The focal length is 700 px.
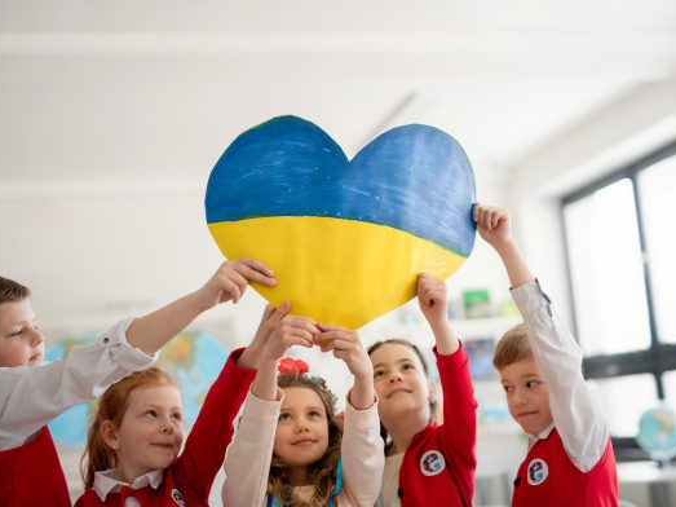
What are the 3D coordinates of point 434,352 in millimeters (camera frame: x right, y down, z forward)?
(222, 226, 1600)

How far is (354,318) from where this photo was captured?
1294 mm

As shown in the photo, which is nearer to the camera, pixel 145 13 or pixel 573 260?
pixel 145 13

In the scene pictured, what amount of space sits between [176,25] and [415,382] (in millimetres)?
2345

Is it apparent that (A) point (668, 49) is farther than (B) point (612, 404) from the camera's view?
No

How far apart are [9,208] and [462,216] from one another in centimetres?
512

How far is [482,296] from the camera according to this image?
5893 millimetres

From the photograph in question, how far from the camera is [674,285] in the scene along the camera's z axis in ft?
15.7

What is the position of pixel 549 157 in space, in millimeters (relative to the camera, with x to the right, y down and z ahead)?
(1731, -786, 5691)

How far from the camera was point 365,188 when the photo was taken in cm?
127

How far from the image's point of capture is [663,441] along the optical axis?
395cm

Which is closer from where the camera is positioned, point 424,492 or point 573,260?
point 424,492

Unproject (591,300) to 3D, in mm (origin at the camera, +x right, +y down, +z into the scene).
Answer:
(2131, 397, 5852)

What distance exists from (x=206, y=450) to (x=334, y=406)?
0.35 m

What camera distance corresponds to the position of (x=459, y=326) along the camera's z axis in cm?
572

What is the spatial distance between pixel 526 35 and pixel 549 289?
112 inches

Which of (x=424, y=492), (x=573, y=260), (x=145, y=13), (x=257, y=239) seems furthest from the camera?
(x=573, y=260)

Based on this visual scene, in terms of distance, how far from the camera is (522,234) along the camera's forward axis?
606cm

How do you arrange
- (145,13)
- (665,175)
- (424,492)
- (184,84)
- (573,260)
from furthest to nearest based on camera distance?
1. (573,260)
2. (665,175)
3. (184,84)
4. (145,13)
5. (424,492)

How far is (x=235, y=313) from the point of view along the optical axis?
17.9 ft

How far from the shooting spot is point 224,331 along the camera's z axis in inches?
213

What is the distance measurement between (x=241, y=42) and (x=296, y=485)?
8.11 ft

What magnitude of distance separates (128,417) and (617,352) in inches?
184
